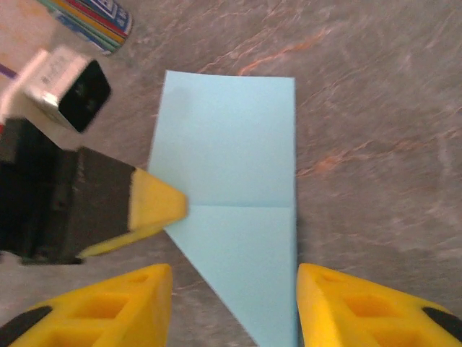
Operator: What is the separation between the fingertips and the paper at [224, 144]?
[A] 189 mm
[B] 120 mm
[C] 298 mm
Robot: B
